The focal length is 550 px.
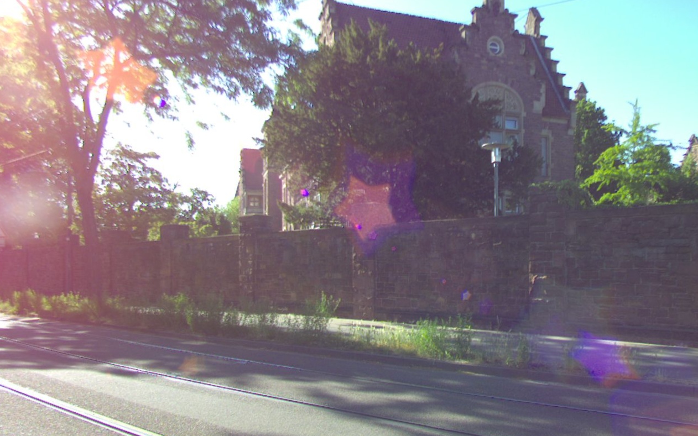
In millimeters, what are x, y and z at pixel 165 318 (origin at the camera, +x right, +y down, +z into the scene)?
(-4202, 2269, 13205)

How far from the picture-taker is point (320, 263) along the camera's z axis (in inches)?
576

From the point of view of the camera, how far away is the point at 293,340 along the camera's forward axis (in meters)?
10.3

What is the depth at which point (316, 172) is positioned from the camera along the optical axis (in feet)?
65.8

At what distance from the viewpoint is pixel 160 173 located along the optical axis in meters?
47.4

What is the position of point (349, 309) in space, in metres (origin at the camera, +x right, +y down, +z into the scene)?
(0.03, 2.24, 13.77)

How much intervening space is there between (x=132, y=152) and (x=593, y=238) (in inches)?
1755

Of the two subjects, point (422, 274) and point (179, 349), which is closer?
point (179, 349)

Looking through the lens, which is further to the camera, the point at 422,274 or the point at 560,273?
the point at 422,274

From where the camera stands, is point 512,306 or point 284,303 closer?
point 512,306

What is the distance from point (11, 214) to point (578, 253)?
4259 centimetres

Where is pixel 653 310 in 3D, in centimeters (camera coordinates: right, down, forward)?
(513, 151, 871)

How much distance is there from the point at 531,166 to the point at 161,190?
36.7 meters

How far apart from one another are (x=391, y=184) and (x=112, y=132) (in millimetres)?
9711

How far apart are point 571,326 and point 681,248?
2.28 meters

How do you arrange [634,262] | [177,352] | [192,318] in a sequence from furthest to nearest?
[192,318], [177,352], [634,262]

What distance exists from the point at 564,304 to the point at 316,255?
6.97 m

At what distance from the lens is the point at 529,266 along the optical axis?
34.1 ft

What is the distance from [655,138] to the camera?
44308 millimetres

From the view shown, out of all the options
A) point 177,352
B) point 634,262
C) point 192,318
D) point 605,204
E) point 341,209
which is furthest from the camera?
point 341,209

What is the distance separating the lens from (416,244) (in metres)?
12.4

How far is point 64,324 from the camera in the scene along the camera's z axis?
16.3 metres

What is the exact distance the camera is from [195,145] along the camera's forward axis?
68.6ft
